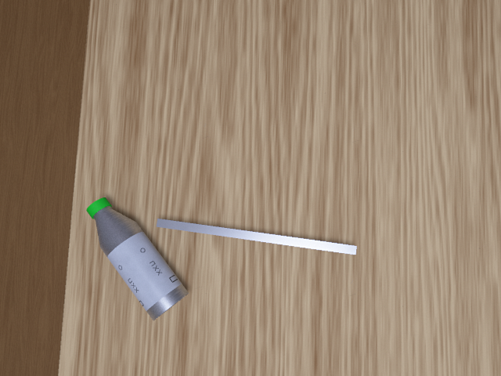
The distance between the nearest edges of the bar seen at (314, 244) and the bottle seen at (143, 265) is 0.7 inches.
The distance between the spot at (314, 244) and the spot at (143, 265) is 8.7 inches.
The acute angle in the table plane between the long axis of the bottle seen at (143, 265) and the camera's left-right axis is 52°.
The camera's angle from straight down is 7°.
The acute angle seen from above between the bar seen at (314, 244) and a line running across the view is 8°.
